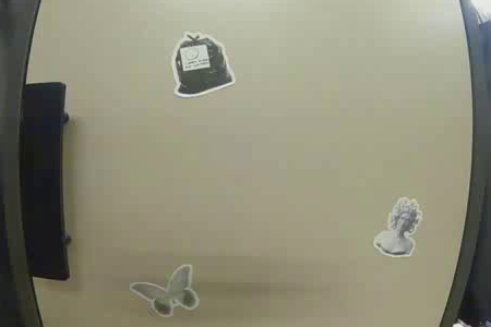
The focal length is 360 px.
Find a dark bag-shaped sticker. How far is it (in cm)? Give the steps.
Position in the image: (203, 75)
Endpoints: (172, 66), (227, 61)
Apparent size = √((227 − 172)² + (66 − 61)²) = 55 px
Physical size ≈ 3.6 cm
Depth = focal length × physical size / apparent size = 360 × 3.6 / 55 = 23.6 cm
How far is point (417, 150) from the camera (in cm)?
24.5
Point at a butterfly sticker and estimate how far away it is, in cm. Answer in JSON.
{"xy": [169, 295], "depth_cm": 24.8}
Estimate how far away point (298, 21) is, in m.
0.222
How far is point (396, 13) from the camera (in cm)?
22.6
